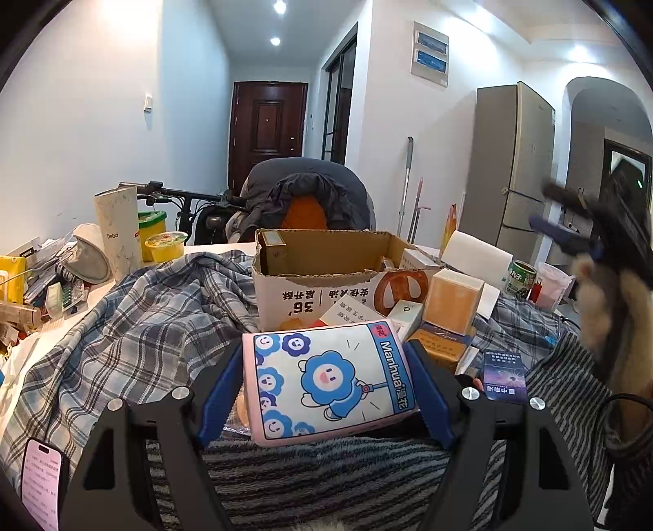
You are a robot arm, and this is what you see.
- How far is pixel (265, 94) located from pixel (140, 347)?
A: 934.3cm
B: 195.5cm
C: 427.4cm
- C
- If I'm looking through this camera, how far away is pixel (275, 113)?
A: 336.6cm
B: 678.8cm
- A
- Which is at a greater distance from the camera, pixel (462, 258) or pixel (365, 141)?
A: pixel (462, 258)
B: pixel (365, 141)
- B
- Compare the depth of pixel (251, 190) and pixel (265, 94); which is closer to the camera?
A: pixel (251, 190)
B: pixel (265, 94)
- A
